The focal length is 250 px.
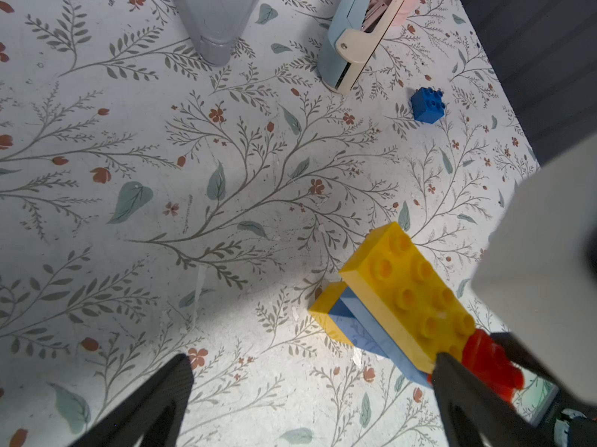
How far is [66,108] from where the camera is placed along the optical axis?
0.19m

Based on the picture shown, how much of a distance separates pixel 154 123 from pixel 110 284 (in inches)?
4.61

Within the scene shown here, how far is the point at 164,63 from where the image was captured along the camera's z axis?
0.22m

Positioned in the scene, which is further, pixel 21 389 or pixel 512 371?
pixel 21 389

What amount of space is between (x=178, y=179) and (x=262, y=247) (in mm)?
82

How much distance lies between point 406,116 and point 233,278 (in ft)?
0.90

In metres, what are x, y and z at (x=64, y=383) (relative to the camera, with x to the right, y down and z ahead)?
(-0.137, 0.088, 0.154)

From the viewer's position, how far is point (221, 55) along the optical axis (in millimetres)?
224

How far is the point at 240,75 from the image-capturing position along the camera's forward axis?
24.1 centimetres

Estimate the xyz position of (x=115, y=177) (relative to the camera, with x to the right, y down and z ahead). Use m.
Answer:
(-0.131, -0.031, 0.187)

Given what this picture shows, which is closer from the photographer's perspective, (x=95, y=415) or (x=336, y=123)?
(x=95, y=415)

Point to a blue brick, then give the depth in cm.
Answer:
[427, 105], 30.0 cm

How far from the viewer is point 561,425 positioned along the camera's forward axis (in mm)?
269

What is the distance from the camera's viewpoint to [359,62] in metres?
0.24

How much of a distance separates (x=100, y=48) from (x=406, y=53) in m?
0.34

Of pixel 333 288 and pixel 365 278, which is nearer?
pixel 365 278

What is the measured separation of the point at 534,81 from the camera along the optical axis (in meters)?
0.42

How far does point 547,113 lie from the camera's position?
423mm
